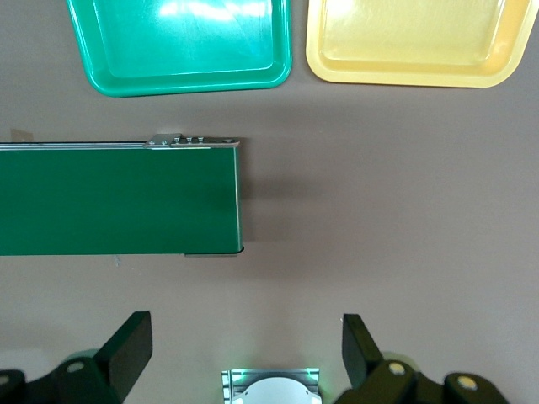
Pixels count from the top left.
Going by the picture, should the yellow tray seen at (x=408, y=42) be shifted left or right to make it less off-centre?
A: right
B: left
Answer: B
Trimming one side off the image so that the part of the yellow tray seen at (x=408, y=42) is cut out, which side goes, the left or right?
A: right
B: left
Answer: A
